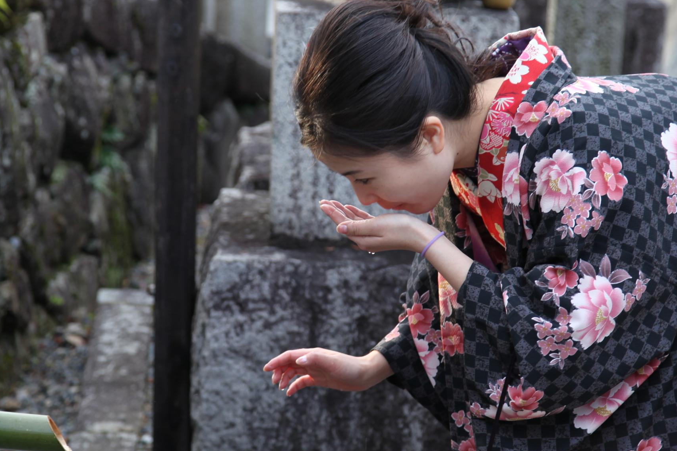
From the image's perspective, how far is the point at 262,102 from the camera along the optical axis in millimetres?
7550

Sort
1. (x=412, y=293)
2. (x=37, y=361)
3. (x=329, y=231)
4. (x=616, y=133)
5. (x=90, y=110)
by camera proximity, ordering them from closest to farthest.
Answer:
(x=616, y=133) → (x=412, y=293) → (x=329, y=231) → (x=37, y=361) → (x=90, y=110)

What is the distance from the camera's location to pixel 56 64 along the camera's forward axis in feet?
17.4

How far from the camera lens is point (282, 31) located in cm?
301

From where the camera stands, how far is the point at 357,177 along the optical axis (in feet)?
5.86

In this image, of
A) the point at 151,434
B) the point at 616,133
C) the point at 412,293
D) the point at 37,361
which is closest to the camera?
the point at 616,133

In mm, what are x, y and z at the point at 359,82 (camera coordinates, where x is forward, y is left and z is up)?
(1704, -33, 232)

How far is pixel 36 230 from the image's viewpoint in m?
4.99

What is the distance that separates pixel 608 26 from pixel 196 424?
2.75 meters

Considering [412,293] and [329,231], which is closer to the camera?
[412,293]

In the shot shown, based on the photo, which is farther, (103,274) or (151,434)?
(103,274)

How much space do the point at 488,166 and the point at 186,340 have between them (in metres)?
1.77

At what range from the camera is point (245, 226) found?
3.36 m

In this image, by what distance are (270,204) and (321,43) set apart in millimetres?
1509

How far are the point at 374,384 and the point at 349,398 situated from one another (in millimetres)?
974

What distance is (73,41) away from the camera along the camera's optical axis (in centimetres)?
569

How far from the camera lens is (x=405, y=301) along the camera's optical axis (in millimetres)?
2130

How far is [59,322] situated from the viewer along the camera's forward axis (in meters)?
5.29

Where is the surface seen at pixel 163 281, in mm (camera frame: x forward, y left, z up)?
(3330, 567, -182)

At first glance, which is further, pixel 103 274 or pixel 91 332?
pixel 103 274

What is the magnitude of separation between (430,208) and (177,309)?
1.65 m

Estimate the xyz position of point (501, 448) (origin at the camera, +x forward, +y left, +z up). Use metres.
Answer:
(1.78, -0.28, -0.38)

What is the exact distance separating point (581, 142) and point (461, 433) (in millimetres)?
647
